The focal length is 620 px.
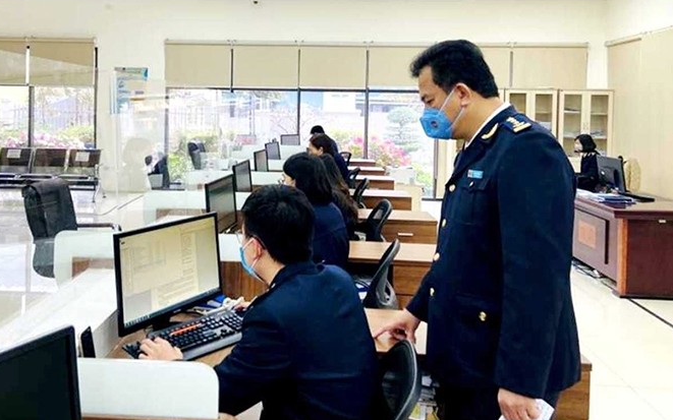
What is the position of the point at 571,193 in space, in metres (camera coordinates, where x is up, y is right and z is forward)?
(0.04, 0.58, 1.53)

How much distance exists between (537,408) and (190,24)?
10.0 metres

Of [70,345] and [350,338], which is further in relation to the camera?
[350,338]

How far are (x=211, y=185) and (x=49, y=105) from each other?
7.05m

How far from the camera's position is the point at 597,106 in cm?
936

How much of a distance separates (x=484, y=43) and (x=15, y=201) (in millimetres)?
7200

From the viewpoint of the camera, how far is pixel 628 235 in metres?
5.28

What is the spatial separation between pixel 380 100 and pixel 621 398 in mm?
7916

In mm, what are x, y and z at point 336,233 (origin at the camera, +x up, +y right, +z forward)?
(-119, 0, 3149)

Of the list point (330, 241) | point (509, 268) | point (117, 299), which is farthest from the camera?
point (330, 241)

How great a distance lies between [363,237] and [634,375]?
6.61ft

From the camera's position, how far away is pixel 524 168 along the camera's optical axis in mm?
1506

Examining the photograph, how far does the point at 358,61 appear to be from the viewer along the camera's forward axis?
10.3 meters

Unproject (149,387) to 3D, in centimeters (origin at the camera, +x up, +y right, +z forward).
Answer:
(-40, -42, 139)

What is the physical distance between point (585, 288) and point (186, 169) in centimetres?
418

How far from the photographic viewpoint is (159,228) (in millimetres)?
2072

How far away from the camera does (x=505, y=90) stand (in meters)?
9.59

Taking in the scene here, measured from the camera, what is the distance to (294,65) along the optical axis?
34.0ft

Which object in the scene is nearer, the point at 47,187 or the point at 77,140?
the point at 47,187

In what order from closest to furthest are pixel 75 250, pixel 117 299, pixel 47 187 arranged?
pixel 117 299, pixel 75 250, pixel 47 187

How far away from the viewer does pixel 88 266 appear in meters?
2.61

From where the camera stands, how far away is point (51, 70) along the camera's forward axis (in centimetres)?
884

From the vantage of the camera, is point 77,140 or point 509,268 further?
point 77,140
